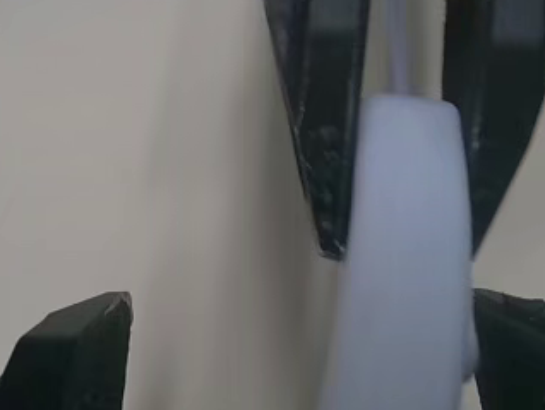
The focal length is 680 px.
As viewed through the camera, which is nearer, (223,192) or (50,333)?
(50,333)

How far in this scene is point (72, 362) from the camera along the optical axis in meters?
0.074

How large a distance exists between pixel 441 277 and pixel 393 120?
0.074ft

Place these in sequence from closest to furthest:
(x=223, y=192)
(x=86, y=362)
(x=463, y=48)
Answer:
(x=86, y=362) → (x=463, y=48) → (x=223, y=192)

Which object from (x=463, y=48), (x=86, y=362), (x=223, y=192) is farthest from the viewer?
(x=223, y=192)

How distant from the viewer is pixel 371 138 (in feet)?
0.275

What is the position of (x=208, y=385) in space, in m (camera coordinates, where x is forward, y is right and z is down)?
(0.158, -0.015, 0.043)

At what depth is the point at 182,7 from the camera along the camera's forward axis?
236 mm

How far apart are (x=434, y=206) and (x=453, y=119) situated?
1.5 centimetres

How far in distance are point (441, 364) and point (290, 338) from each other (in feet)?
0.314

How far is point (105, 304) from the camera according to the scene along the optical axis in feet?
0.315

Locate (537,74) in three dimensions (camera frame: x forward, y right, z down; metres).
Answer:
(0.092, 0.035, -0.017)

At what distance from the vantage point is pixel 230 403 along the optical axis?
155mm

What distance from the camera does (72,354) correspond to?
0.076 metres

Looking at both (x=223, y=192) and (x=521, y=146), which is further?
(x=223, y=192)

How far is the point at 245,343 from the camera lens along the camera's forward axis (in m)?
0.162

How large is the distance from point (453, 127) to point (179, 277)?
0.106 meters

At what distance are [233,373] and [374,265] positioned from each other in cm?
9.3

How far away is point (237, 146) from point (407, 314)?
0.435 feet

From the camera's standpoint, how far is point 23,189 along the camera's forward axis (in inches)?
8.04

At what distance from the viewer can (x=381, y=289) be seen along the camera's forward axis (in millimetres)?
72

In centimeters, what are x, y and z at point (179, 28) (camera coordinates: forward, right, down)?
(23.0, -3.2, -5.9)

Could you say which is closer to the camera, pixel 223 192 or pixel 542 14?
pixel 542 14
